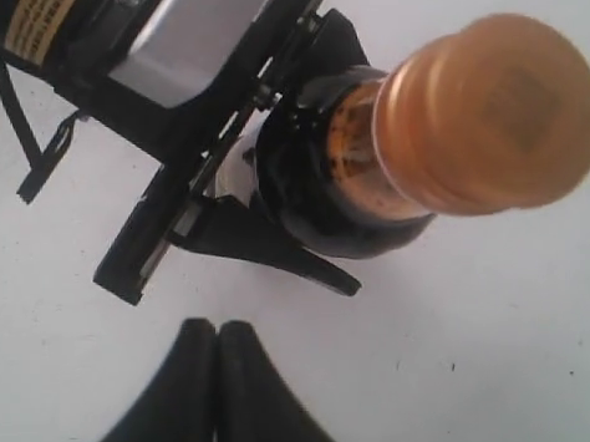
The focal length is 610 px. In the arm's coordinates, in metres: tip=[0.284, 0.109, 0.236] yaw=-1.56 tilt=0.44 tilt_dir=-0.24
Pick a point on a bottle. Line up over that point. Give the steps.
Bottle: pixel (486, 125)
Going straight down, the gripper lands at: (160, 292)
Offset right in the picture ≈ 0.053 m
Offset up in the picture ≈ 0.049 m
Picture right, in the arm's axes = (cos(yaw), sin(yaw)) = (cos(-1.56), sin(-1.56)) = (0.011, -1.000)
Picture up, in the arm's axes = (-sin(yaw), cos(yaw)) = (1.000, 0.011)
Move = offset right × picture right + offset up × picture up = 0.053 × (0.011, -1.000) + 0.049 × (1.000, 0.011) = (0.050, -0.052) m
New position = tip + move = (0.284, 0.109) + (0.050, -0.052) = (0.334, 0.057) m
Length of the move = √(0.050² + (-0.052)²) = 0.072 m
Lined up already (within 0.02 m)? 0.072 ≥ 0.02, so no
